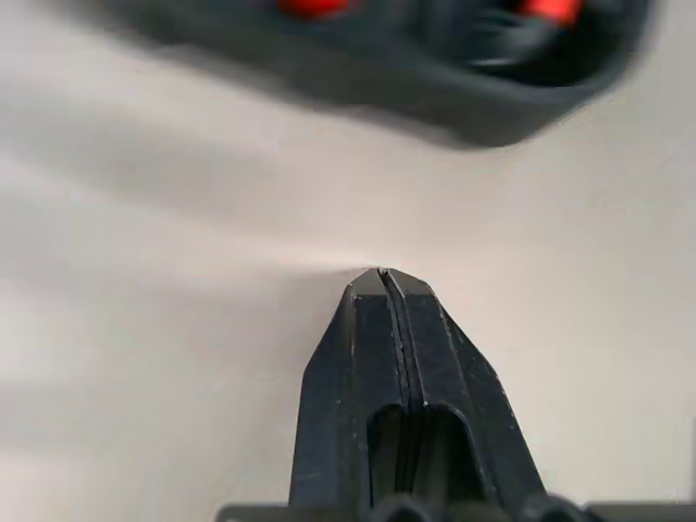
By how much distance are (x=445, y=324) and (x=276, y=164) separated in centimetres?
5.7

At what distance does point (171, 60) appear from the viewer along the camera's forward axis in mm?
98

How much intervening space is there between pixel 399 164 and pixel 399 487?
0.239ft

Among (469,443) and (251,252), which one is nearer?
(469,443)

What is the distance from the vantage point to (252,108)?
102 mm

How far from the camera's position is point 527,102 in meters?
0.088

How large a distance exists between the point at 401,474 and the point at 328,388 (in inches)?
0.67

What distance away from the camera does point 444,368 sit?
63mm

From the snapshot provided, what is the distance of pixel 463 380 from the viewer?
62 millimetres

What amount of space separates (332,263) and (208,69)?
5.4cm

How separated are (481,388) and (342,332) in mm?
24

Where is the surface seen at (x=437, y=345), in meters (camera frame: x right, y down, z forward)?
(0.014, 0.013, 0.066)

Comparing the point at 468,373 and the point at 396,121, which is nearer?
the point at 468,373

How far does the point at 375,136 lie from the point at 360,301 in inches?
1.98

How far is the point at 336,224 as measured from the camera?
10.4 centimetres

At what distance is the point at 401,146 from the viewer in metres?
0.108

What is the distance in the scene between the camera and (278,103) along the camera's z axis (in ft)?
0.338

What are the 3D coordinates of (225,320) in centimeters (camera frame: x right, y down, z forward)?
(-2.8, 1.3, 9.8)

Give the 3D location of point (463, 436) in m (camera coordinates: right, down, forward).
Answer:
(0.015, 0.023, 0.057)

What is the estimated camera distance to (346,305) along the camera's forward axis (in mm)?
78

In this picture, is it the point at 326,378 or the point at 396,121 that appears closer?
the point at 326,378
